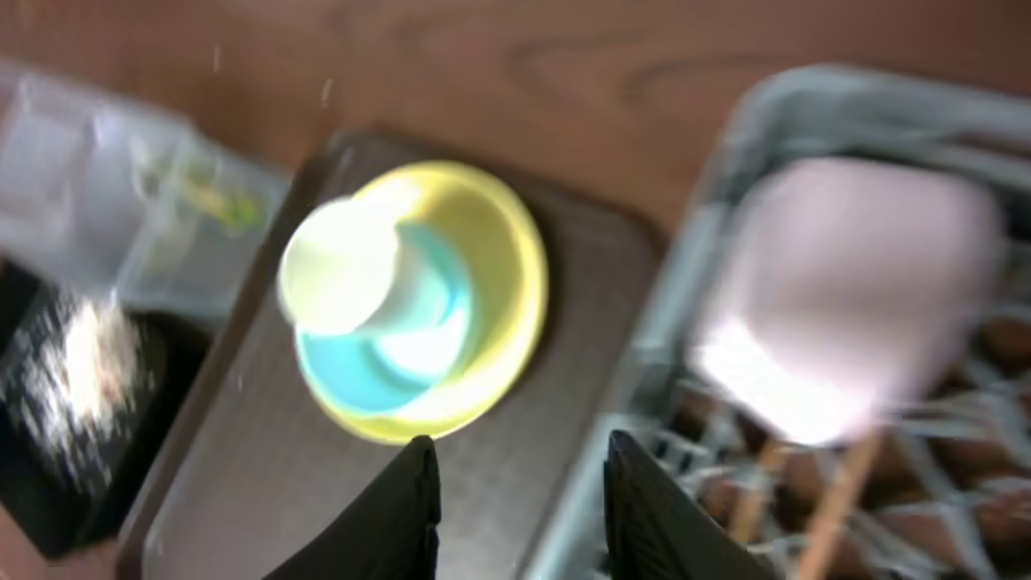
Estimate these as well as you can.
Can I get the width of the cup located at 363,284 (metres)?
Approximately 0.091 m.

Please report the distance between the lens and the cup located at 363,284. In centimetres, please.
Roughly 27.7 cm from the viewpoint.

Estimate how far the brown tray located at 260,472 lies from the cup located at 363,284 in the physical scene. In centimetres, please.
Looks like 20.4 cm.

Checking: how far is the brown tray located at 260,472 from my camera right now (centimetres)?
That's 38.3 cm.

